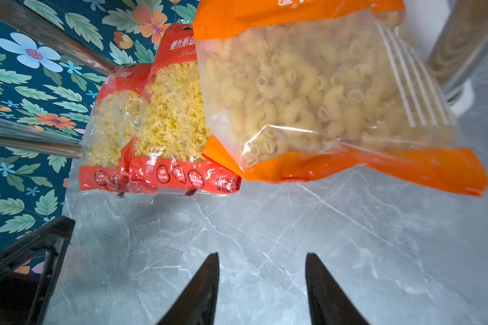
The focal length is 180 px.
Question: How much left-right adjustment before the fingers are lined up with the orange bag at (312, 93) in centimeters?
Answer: 3.8 centimeters to the right

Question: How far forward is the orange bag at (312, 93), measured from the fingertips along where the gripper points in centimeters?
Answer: Roughly 7.4 centimeters

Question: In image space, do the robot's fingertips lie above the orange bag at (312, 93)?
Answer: No

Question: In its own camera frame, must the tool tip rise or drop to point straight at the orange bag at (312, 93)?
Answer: Up

